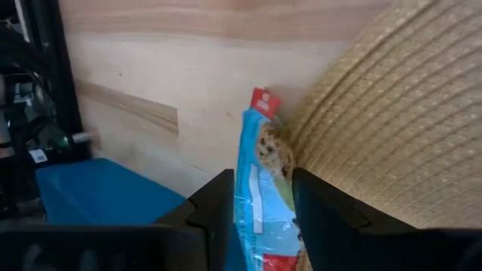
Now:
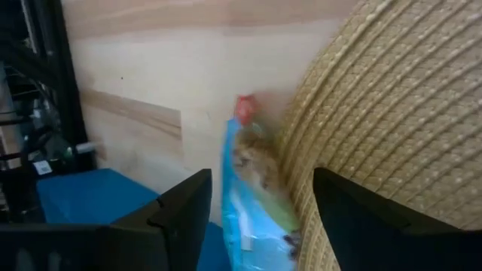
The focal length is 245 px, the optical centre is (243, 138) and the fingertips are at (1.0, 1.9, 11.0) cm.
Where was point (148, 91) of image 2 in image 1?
[146, 88]
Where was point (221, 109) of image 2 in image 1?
[217, 109]
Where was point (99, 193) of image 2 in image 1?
[99, 182]
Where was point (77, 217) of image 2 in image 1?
[81, 205]
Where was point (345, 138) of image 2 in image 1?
[351, 136]
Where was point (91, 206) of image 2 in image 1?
[93, 194]
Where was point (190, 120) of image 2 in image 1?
[186, 117]
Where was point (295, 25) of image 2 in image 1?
[298, 41]
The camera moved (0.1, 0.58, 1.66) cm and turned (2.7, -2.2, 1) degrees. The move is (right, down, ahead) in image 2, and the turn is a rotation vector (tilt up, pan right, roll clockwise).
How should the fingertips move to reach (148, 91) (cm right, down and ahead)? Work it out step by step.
In image 1: (146, 88)
Lens distortion: small
With the camera's turn undone = (146, 88) rotated by (-2.7, 2.2, -1) degrees = (157, 102)
Parallax in y = 102 - 91 = 11 px
Pixels from centre = 102 - 138 = -36 px
Depth = (focal length * move down - pixels from centre * move ahead) / parallax = (245 * 0.58 - (-36) * 1.66) / 11 = (142.1 - (-59.76)) / 11 = 201.86 / 11 = 18.4 cm
Right of the camera = (x - centre x) * depth / focal length = (148 - 243) * 18.4 / 245 = -7.1 cm
Down from the camera = (y - centre y) * depth / focal length = (91 - 138) * 18.4 / 245 = -3.5 cm
From the fingertips = (right, down, depth) - fingertips = (-7.1, -3.5, 18.4) - (1.0, 1.9, 11.0) = (-8.1, -5.4, 7.4) cm
If I closed now, would that point be between the fingertips? no
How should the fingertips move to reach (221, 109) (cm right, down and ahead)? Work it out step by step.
In image 1: (217, 109)
Lens distortion: small
With the camera's turn undone = (217, 109) rotated by (-2.7, 2.2, -1) degrees = (226, 121)
Parallax in y = 121 - 109 = 12 px
Pixels from centre = 121 - 138 = -17 px
Depth = (focal length * move down - pixels from centre * move ahead) / parallax = (245 * 0.58 - (-17) * 1.66) / 12 = (142.1 - (-28.22)) / 12 = 170.32 / 12 = 14.2 cm
Right of the camera = (x - centre x) * depth / focal length = (221 - 243) * 14.2 / 245 = -1.3 cm
Down from the camera = (y - centre y) * depth / focal length = (109 - 138) * 14.2 / 245 = -1.7 cm
From the fingertips = (right, down, depth) - fingertips = (-1.3, -1.7, 14.2) - (1.0, 1.9, 11.0) = (-2.3, -3.6, 3.2) cm
If I closed now, would that point be between the fingertips? no
